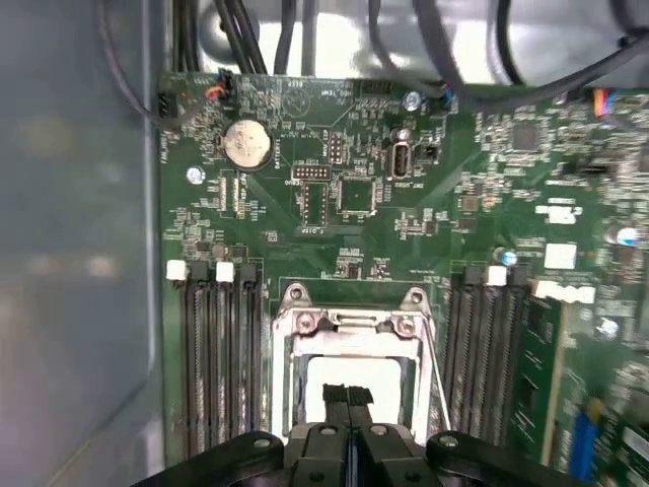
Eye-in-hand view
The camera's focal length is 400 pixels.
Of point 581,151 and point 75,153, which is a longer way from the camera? point 581,151
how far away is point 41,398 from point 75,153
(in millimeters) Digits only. 73
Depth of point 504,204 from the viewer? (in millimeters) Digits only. 185
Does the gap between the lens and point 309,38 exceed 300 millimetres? no
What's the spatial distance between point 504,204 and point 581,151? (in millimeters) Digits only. 42
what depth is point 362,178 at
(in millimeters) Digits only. 183
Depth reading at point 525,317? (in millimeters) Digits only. 183
